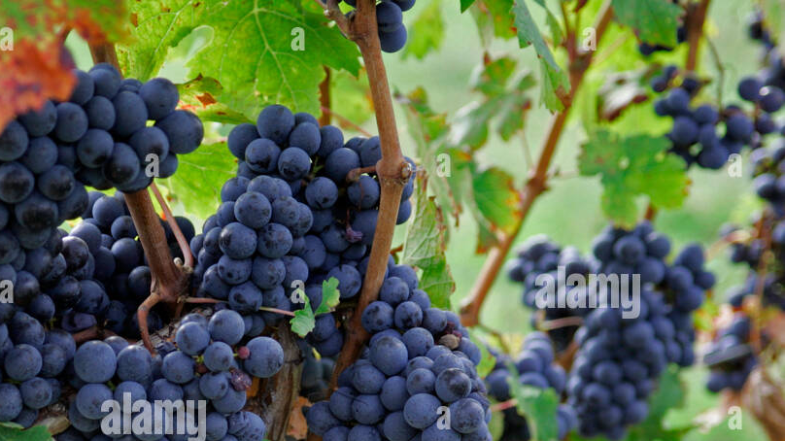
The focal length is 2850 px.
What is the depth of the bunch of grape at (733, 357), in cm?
153.8
